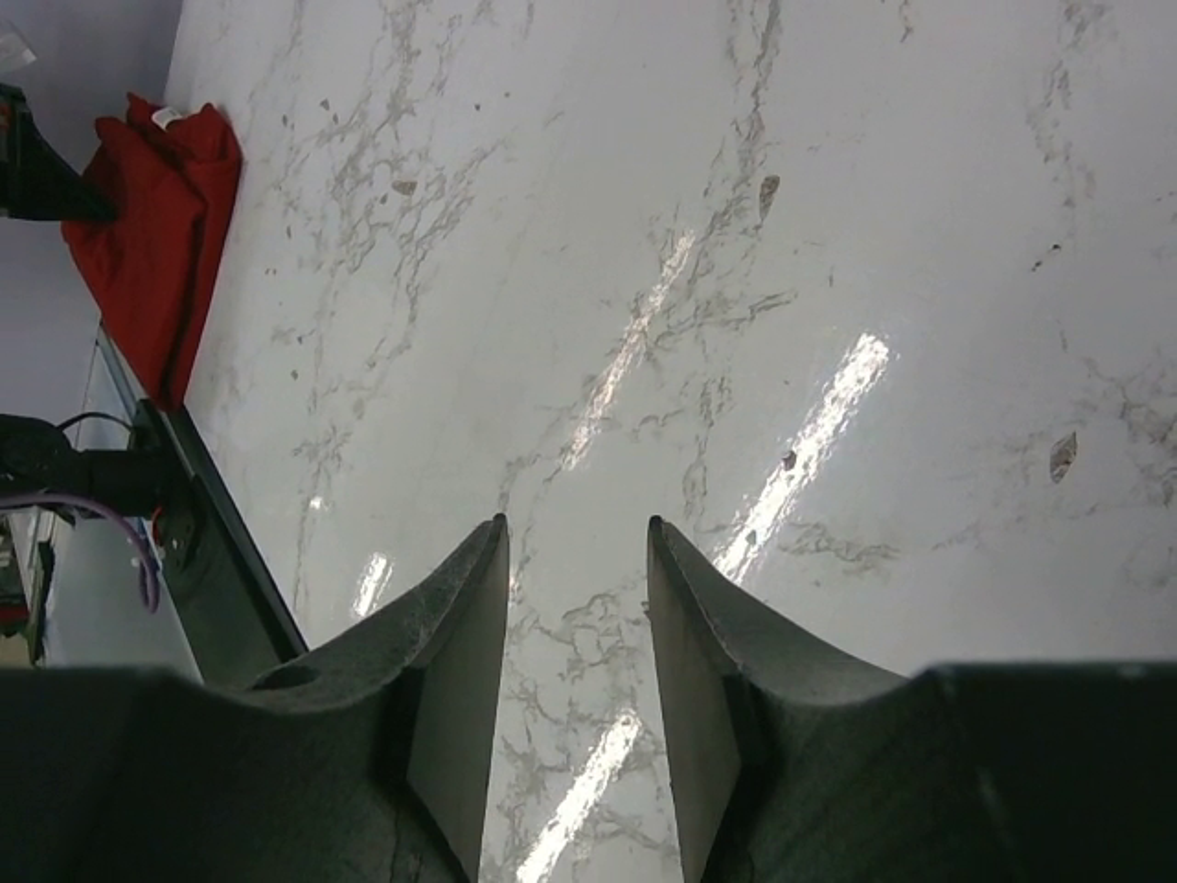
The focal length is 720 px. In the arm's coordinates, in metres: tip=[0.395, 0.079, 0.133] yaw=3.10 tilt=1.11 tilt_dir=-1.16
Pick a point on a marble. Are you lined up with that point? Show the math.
Marble: pixel (799, 280)
Spot straight below the gripper: (817, 522)
Gap right in the picture ~ -0.003 m
Gap up in the picture ~ 0.083 m
Picture right, in the arm's axes = (cos(yaw), sin(yaw)) = (cos(3.10), sin(3.10)) = (-0.999, 0.042)
Picture up, in the arm's axes = (-sin(yaw), cos(yaw)) = (-0.042, -0.999)
Move = gap right * picture right + gap up * picture up = -0.003 * (-0.999, 0.042) + 0.083 * (-0.042, -0.999) = (0.000, -0.083) m
Target = tip + move = (0.395, 0.079) + (0.000, -0.083) = (0.395, -0.004) m
Distance to move = sqrt(0.000**2 + (-0.083)**2) = 0.083 m
Lined up (within 0.02 m)? 0.083 >= 0.02, so no
